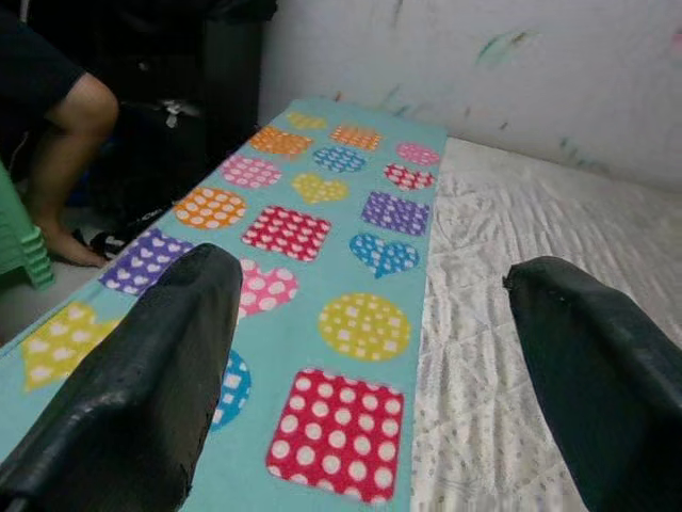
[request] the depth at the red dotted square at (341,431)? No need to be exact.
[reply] 48 cm
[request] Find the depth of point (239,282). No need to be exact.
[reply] 10 cm
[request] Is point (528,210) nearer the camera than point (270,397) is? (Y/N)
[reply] N
